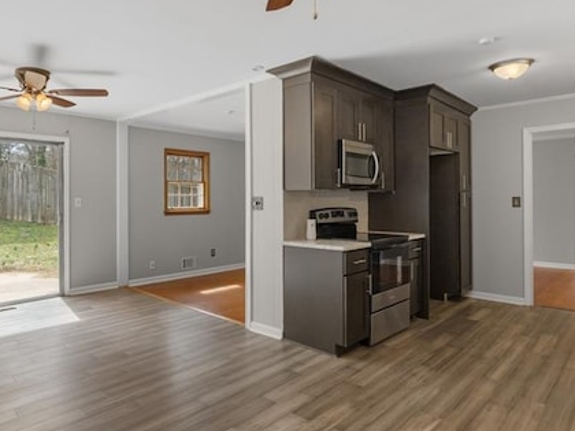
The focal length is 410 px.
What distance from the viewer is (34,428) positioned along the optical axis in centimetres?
221

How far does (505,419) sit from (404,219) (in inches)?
102

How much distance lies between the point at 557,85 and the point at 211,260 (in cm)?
543

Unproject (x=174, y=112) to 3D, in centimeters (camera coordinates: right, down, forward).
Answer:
(-156, -141, 542)

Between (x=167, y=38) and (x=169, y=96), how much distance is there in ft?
5.78

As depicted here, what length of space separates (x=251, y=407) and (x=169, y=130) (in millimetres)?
5030

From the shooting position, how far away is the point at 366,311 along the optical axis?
3.73m

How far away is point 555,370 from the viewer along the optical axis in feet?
11.3

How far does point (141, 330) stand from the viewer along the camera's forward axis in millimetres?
4001

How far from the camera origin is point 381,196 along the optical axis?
5.14 meters

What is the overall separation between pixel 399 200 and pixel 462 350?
182 cm

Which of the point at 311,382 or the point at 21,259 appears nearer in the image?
the point at 311,382

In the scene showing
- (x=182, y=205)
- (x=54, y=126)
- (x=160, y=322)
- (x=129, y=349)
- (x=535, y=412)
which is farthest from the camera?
(x=182, y=205)

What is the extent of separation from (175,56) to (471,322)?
398 cm

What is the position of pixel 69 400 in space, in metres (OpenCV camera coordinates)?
(-1.45, 1.22, 2.56)

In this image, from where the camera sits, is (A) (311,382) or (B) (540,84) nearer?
(A) (311,382)

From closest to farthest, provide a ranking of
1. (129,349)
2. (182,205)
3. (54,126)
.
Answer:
(129,349) < (54,126) < (182,205)

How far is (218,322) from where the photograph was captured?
172 inches

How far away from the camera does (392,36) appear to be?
319cm

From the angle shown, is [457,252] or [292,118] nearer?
[292,118]

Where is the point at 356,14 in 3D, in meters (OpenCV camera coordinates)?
(0.44, -1.34, 2.77)

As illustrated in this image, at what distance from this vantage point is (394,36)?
319 centimetres

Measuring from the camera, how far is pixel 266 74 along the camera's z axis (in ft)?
12.9
